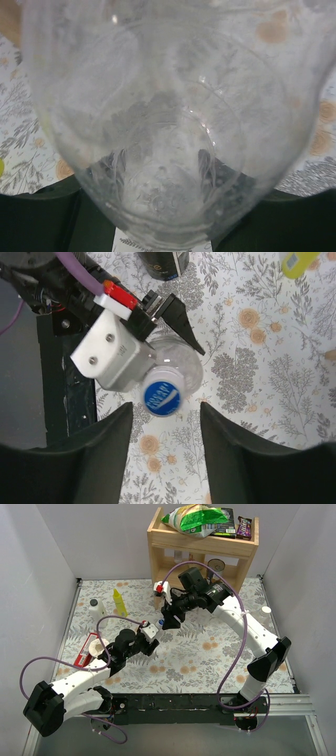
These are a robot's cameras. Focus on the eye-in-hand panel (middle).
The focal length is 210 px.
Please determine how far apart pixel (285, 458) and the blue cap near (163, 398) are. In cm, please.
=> 10.3 centimeters
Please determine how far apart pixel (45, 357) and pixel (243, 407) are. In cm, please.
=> 44.8 centimeters
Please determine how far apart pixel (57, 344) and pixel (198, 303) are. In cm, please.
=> 32.7 centimeters
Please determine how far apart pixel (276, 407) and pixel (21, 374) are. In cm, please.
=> 56.0 centimeters
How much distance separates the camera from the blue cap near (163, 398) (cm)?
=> 14.2 centimeters
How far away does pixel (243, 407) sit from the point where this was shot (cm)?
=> 40.3 centimeters
